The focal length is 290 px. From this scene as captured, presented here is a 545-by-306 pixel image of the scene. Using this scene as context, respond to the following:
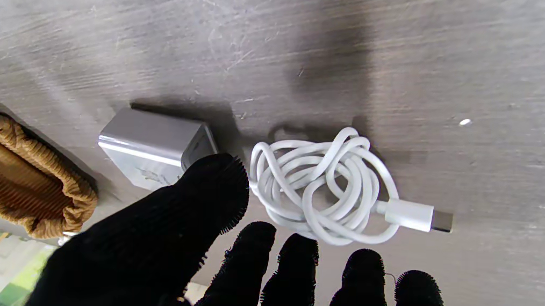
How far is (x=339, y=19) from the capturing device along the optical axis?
9.4cm

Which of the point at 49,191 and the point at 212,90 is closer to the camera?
the point at 212,90

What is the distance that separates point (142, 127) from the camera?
14.6 centimetres

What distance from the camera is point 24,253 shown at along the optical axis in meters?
0.694

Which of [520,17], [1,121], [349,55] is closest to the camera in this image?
[520,17]

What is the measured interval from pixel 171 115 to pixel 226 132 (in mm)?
32

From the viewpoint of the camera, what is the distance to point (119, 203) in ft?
1.000

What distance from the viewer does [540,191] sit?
0.125 meters

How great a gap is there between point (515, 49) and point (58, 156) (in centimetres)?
30.3

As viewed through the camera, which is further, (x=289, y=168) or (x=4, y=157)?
(x=4, y=157)

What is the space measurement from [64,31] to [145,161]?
0.069m

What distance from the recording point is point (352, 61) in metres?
0.104

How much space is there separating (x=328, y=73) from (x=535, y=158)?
0.279 ft

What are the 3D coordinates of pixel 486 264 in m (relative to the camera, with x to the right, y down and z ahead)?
(0.136, 0.071, 0.186)

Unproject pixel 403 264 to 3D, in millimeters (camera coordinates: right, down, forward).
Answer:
(99, 85, 222)

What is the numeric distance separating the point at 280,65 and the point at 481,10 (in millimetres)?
62

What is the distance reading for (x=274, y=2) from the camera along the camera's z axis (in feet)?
0.313

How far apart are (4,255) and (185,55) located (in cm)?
91.6

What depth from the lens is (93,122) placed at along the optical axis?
0.189 metres

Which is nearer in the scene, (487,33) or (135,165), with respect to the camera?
(487,33)

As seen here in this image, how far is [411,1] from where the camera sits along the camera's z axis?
84mm

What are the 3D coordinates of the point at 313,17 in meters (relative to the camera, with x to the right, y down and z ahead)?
(0.013, -0.043, 0.096)

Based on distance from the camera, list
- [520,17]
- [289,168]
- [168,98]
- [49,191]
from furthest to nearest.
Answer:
[49,191], [168,98], [289,168], [520,17]
